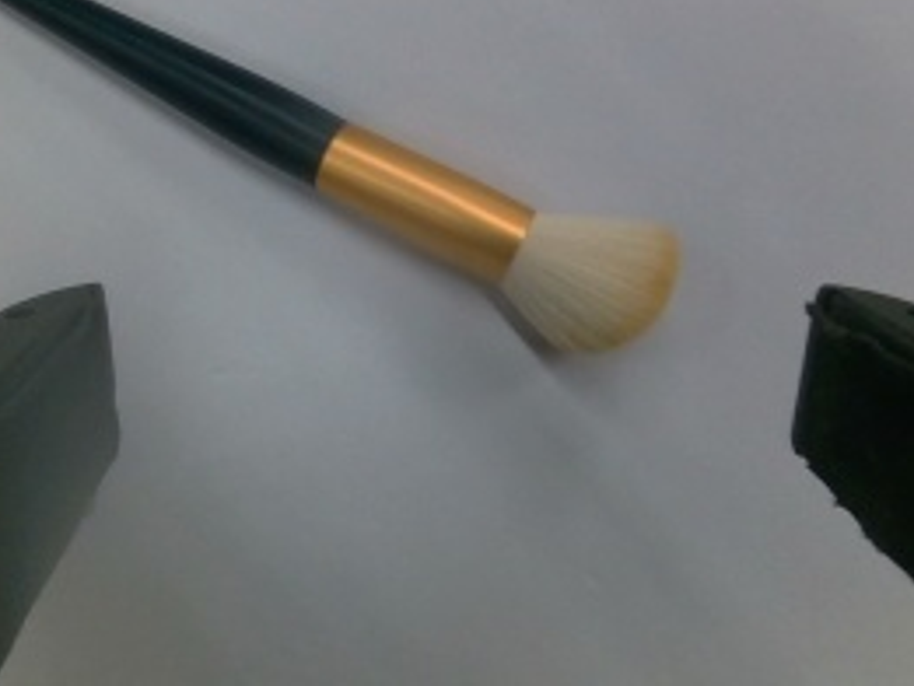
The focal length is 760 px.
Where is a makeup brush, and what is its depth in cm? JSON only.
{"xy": [583, 271], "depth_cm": 15.1}
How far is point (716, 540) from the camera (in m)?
0.166
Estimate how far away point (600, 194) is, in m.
0.178
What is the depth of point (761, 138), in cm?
18.2
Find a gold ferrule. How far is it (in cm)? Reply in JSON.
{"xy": [400, 187], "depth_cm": 16.1}
